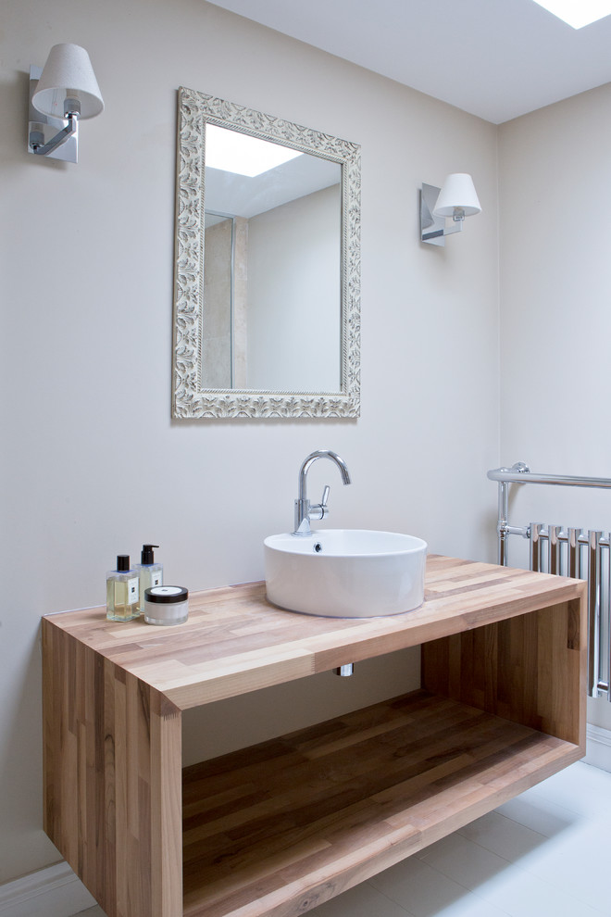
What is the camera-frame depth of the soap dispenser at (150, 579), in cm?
153.2
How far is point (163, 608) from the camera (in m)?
1.459
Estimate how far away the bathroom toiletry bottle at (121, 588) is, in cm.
148.9
